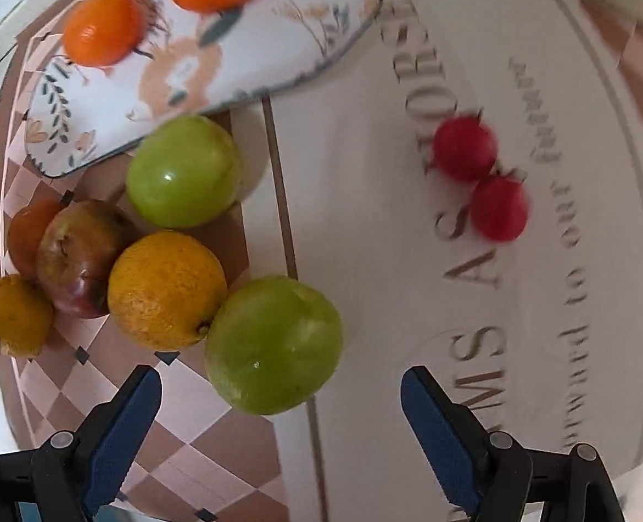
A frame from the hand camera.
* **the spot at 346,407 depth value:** 0.162m
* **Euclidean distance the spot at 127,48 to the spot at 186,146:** 0.138m
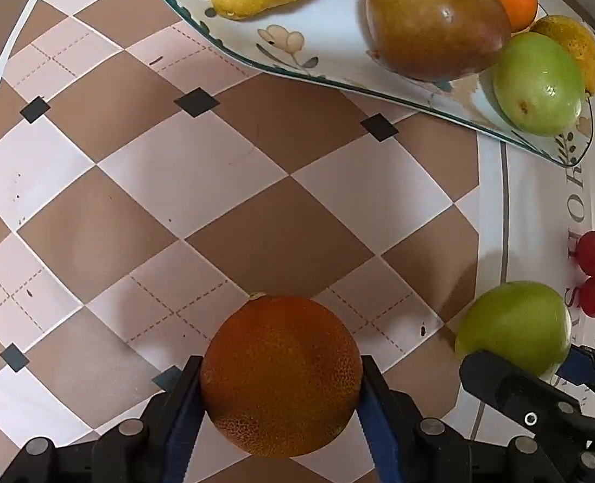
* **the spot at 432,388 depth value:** 0.148m
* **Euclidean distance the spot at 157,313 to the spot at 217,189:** 0.056m
